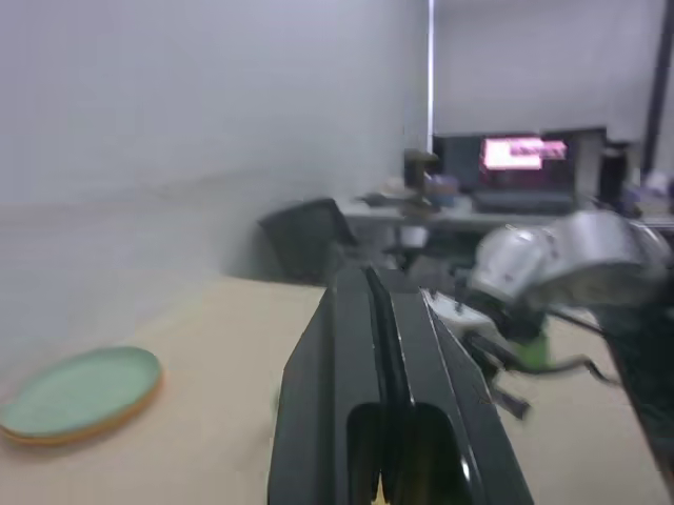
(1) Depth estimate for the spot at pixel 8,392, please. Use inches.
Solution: Somewhere near 21.8 inches.
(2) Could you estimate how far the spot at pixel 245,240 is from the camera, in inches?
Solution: The spot at pixel 245,240 sits about 39.0 inches away.
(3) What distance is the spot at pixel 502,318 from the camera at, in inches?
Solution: The spot at pixel 502,318 sits about 13.9 inches away.
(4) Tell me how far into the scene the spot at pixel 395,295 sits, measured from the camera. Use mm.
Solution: It's about 77 millimetres away.
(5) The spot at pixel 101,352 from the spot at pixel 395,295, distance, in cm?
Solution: Best guess: 71.6 centimetres.
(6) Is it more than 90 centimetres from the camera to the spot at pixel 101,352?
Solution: No.
